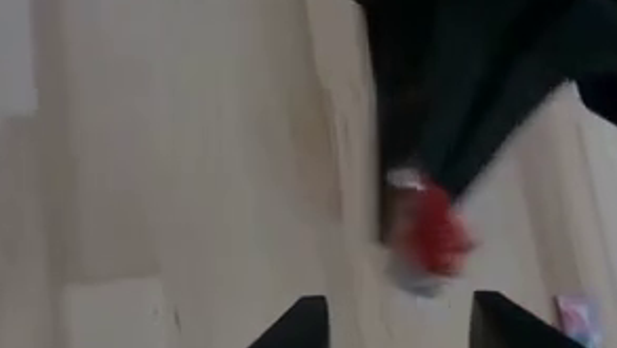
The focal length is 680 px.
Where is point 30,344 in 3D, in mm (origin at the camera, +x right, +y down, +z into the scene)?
(-114, 70, 280)

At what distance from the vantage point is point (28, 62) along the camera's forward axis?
1.033 ft

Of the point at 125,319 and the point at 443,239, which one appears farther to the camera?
the point at 125,319

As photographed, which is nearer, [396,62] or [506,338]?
[506,338]

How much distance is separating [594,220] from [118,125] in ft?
0.89

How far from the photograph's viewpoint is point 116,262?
30.1 cm

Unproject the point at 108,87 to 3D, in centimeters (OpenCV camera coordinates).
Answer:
(-9.3, -4.0, 32.4)

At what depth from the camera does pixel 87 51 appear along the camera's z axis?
32.5cm

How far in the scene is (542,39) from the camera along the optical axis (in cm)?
16.4

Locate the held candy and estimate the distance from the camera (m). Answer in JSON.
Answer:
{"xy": [428, 233], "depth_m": 0.158}

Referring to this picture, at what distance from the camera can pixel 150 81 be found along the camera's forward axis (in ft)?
1.09

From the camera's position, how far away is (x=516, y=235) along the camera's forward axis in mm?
375

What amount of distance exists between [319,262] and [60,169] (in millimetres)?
126

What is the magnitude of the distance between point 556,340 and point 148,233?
0.25 metres

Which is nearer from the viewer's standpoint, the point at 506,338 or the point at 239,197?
the point at 506,338

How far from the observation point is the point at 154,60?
0.34 m

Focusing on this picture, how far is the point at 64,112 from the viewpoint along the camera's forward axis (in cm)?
31.3

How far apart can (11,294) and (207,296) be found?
82mm
